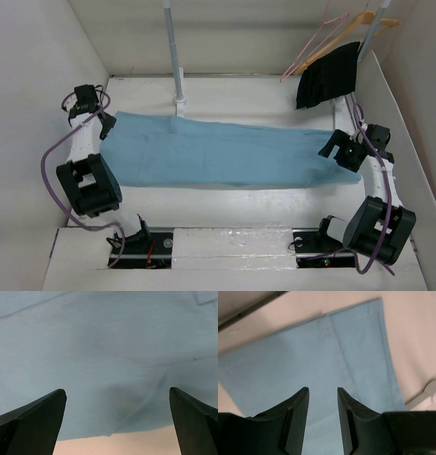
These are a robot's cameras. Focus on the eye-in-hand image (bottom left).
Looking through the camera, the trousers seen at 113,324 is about twenty-two centimetres away.
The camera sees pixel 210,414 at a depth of nine centimetres.
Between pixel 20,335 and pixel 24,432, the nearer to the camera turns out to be pixel 24,432.
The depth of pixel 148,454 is twenty-five centimetres.
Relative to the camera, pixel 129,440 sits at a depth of twenty-six centimetres.
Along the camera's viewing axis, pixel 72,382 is twenty-seven centimetres out.
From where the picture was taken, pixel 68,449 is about thirty-two centimetres away.
